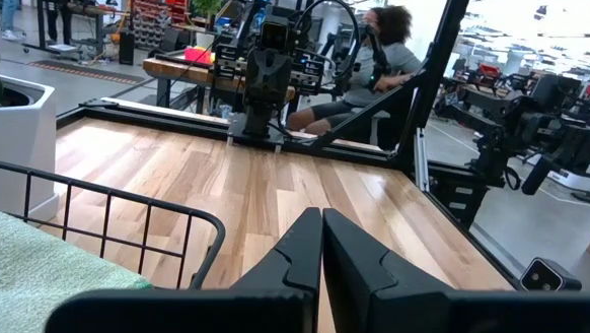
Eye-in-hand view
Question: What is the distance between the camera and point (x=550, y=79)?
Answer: 0.719 m.

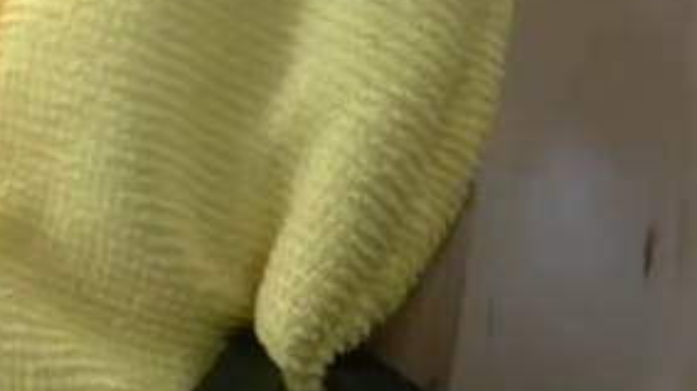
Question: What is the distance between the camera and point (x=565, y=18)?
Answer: 0.104 m.

